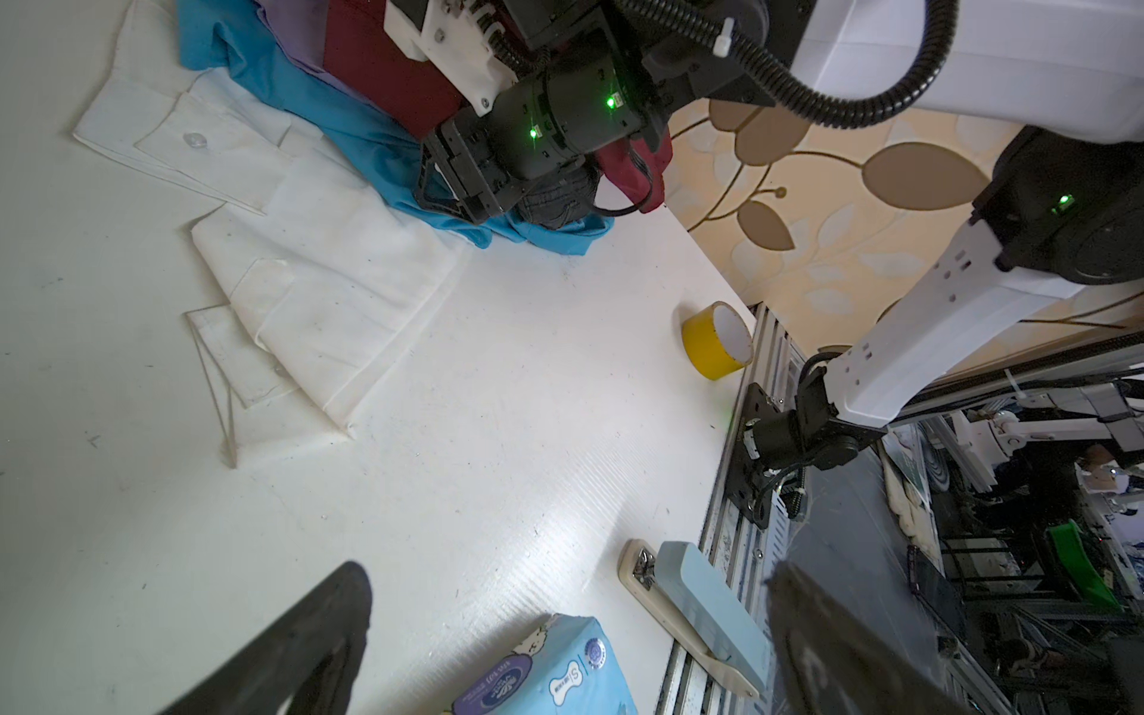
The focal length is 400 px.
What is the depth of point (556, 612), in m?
0.30
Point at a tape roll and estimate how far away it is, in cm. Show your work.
Location: (717, 336)
Opposite edges: (700, 312), (735, 371)
Span in pixels = √((735 − 700)² + (371 − 312)²) = 69 px
True span ≈ 8.4 cm
Depth = focal length × true span / span in pixels = 400 × 8.4 / 69 = 48.7 cm
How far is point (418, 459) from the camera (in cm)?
28.6
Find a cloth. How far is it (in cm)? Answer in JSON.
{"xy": [224, 38], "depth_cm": 29.0}
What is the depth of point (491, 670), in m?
0.25
